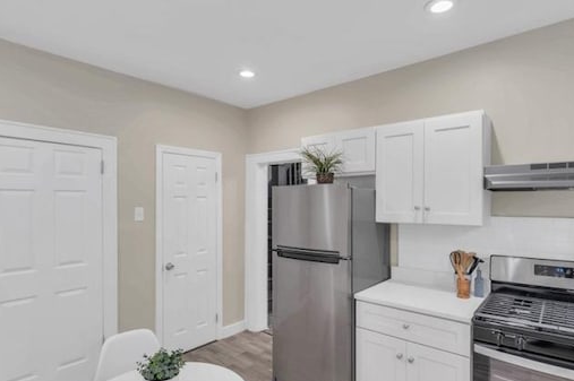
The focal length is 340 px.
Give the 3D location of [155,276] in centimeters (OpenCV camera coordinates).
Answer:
(-126, 84, 331)

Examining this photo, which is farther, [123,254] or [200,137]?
[200,137]

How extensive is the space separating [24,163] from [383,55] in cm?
283

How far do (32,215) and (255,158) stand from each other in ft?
7.22

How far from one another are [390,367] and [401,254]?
3.06 ft

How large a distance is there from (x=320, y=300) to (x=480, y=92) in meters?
1.94

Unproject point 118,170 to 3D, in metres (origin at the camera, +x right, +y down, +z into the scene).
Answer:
(-1.50, -0.18, 3.11)

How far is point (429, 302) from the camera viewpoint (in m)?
2.19

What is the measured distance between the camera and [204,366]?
1824 millimetres

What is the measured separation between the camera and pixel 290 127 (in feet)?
12.3

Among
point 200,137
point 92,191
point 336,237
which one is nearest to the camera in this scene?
point 336,237

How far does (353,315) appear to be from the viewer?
2374mm

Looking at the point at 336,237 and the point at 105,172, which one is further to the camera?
the point at 105,172

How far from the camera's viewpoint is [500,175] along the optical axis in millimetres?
2028

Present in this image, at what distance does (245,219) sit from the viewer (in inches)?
163

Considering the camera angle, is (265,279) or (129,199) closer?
(129,199)

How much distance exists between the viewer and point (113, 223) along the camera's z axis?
9.98 ft

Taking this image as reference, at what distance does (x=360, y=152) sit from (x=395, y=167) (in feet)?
1.32

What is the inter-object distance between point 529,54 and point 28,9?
322 centimetres

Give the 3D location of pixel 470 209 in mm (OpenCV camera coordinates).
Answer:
(1230, 131, 2183)

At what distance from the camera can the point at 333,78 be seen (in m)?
3.18

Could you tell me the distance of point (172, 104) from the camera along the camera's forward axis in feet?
11.6

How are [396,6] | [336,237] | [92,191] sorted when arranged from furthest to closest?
[92,191] > [336,237] > [396,6]
